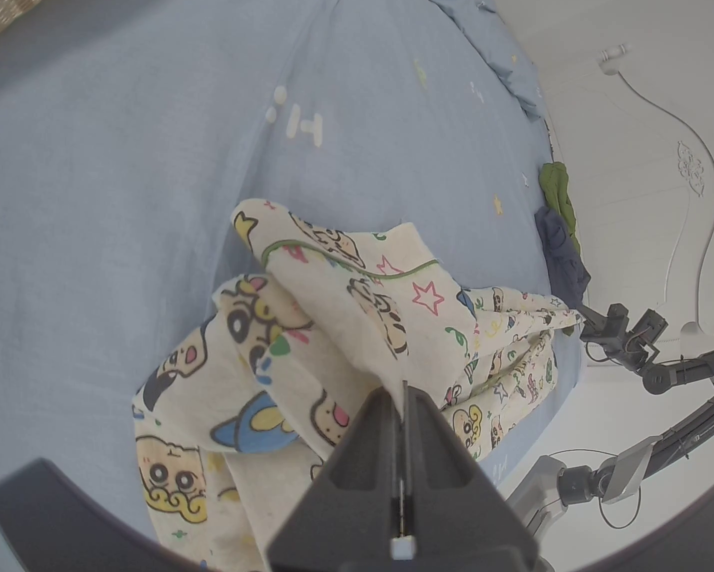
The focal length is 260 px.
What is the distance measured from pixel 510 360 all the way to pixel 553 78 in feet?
4.869

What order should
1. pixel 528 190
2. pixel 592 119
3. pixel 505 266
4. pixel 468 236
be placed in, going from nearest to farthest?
pixel 468 236 → pixel 505 266 → pixel 528 190 → pixel 592 119

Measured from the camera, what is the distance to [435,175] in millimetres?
255

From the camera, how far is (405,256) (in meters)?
0.181

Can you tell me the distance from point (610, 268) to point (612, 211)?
22.4 centimetres

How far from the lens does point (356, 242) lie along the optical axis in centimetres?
16.7

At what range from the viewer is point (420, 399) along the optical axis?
0.257 ft

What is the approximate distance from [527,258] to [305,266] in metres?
0.469

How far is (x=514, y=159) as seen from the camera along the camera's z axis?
0.455 metres

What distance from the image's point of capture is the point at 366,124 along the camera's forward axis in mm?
199

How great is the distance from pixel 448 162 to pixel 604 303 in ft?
3.004

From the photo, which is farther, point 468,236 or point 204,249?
point 468,236

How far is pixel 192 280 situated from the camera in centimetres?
12.2

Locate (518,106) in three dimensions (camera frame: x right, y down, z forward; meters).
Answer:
(0.492, -0.556, 0.593)

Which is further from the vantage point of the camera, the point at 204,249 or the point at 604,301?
the point at 604,301

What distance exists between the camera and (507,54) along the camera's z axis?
1.532ft

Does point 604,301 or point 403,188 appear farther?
point 604,301

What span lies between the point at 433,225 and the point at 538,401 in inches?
13.78

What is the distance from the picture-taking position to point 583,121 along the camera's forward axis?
0.722 m

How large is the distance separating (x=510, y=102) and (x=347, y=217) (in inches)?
28.40

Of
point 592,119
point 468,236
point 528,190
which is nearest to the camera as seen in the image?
point 468,236

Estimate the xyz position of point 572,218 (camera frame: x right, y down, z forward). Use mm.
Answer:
(586, -174, 544)

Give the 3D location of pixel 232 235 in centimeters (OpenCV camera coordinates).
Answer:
(-6.8, -2.6, 13.5)
